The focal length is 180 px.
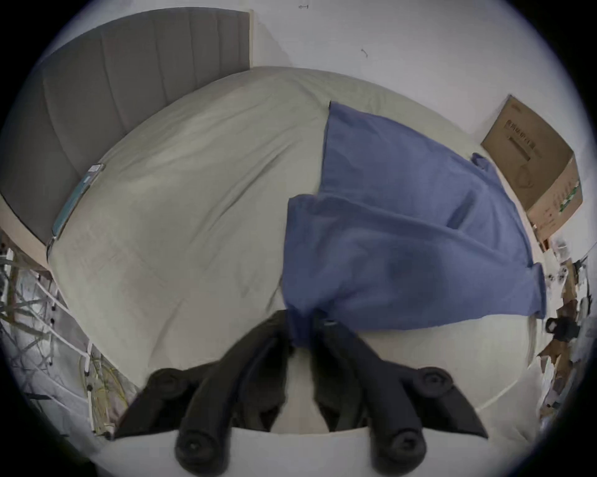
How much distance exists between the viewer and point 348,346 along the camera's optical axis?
0.066 m

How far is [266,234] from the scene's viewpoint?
14.0 cm

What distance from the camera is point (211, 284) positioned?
0.381 ft

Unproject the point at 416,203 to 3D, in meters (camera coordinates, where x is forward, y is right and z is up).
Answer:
(0.180, 0.142, 0.043)

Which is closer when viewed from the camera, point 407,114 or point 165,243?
point 165,243

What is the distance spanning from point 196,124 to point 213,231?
0.775 feet

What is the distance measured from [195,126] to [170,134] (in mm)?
46

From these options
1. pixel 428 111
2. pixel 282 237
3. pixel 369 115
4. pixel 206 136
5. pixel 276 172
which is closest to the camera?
pixel 282 237

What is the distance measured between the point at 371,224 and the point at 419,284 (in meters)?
0.069

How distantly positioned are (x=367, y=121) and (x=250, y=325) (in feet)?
1.202

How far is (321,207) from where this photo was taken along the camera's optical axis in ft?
0.508

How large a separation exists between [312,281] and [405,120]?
497 mm

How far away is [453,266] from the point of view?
13.7cm

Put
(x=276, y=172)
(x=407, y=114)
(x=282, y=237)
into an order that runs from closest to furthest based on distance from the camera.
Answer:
(x=282, y=237) < (x=276, y=172) < (x=407, y=114)

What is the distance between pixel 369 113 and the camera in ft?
0.999

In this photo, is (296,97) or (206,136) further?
(296,97)

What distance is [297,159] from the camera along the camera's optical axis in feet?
0.629

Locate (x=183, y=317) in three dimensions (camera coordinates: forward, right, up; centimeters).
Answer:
(10.1, -8.2, -5.6)

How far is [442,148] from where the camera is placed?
28.6 cm

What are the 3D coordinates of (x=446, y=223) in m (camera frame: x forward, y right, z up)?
(0.172, 0.186, 0.020)

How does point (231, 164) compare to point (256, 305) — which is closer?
point (256, 305)

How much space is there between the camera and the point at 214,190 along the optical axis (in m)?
0.158

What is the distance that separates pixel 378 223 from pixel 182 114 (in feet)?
1.380
